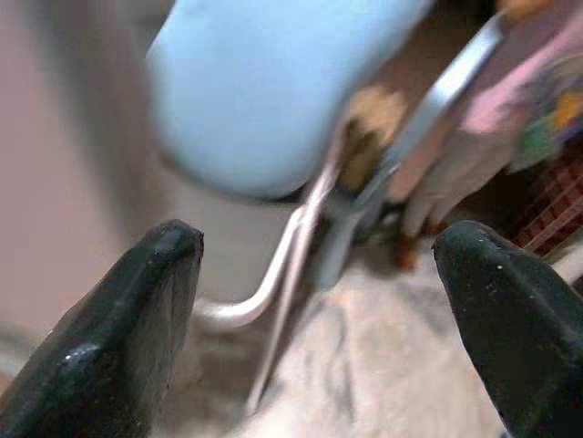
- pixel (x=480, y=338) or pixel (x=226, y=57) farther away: pixel (x=226, y=57)
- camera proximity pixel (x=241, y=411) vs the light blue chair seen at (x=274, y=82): light blue chair seen at (x=274, y=82)
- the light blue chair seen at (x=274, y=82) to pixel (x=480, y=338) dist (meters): 0.424
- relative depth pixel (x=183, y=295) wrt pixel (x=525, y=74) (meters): -0.510
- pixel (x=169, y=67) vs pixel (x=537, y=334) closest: pixel (x=537, y=334)
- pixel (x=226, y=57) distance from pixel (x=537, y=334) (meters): 0.473
